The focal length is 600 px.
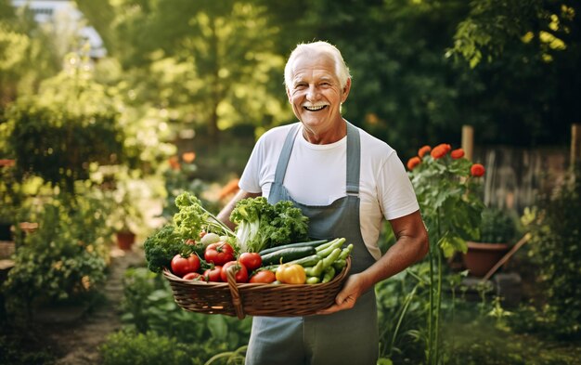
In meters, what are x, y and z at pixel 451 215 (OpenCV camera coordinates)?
(1.12, 0.23, 4.16)

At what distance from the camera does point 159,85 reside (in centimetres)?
1759

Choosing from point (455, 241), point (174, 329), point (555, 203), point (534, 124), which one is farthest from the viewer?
point (534, 124)

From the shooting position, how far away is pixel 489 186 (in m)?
8.45

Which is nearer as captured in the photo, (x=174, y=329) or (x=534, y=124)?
(x=174, y=329)

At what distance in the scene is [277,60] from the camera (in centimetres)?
1672

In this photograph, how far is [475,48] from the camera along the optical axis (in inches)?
192

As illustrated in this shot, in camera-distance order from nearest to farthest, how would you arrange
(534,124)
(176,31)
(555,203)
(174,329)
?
(174,329)
(555,203)
(534,124)
(176,31)

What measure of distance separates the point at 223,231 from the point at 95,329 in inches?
130

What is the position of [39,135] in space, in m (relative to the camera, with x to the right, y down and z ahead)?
(-2.68, -0.51, 6.41)

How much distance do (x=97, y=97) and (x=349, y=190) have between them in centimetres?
525

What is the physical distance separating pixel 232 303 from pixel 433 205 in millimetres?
2321

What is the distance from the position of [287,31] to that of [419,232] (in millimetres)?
11634

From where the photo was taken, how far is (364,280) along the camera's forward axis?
7.62 ft

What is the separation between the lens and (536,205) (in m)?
6.22

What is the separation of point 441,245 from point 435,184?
0.47 m

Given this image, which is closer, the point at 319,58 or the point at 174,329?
the point at 319,58

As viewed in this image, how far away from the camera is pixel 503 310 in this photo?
5.85 m

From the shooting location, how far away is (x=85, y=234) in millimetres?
6023

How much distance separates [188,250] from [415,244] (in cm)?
94

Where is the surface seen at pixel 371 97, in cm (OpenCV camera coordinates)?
(152, -160, 1123)

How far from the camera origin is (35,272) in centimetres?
541

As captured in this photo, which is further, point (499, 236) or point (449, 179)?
point (499, 236)
